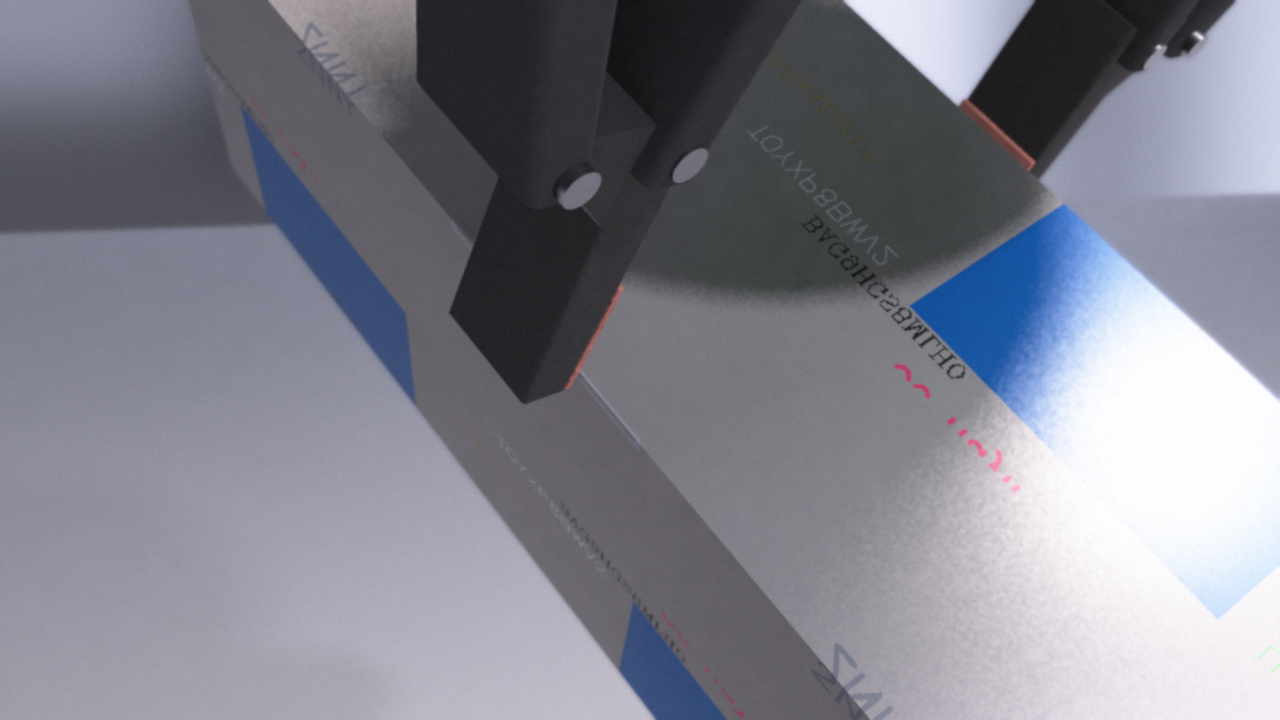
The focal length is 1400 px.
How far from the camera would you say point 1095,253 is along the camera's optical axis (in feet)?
0.61

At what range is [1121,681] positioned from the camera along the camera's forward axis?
15.4 cm

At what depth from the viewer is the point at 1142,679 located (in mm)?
155

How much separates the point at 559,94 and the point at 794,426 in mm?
63

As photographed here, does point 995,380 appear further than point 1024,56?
No

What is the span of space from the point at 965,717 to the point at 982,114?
0.363 ft

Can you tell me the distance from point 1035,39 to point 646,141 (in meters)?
0.10

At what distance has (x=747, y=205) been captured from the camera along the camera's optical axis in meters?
0.18

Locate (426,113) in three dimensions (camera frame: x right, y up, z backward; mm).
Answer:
(-29, 33, -188)

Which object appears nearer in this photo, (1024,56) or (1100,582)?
(1100,582)

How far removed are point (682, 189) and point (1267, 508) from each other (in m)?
0.08

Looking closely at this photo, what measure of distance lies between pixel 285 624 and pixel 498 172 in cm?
64.4

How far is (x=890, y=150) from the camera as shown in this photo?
19.1 cm

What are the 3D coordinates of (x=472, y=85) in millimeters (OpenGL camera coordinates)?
(-15, 25, -126)

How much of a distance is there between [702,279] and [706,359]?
0.01 meters

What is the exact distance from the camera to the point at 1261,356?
4.930 feet

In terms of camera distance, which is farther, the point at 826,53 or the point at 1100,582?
the point at 826,53

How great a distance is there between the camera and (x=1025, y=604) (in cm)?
15.8

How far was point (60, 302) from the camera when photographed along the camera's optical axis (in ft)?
7.24

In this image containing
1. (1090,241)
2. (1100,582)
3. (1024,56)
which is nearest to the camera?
(1100,582)

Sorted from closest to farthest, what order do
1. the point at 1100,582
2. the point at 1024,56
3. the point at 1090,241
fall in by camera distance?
the point at 1100,582 → the point at 1090,241 → the point at 1024,56

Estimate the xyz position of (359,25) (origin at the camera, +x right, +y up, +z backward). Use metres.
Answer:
(-0.039, 0.047, -0.195)

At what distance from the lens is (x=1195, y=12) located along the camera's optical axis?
0.22 m
